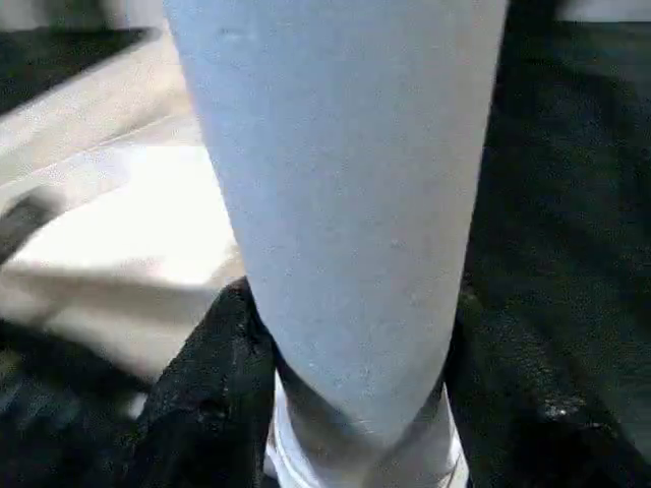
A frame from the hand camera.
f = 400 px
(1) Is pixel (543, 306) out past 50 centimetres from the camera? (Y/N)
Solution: N
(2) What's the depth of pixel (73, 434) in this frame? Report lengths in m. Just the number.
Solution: 0.172
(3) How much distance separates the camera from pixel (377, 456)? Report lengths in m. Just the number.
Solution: 0.087
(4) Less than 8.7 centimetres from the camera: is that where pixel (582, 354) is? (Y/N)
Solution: N
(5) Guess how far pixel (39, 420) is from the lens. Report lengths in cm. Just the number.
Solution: 17.9
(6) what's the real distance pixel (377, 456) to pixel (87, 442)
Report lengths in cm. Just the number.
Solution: 14.3
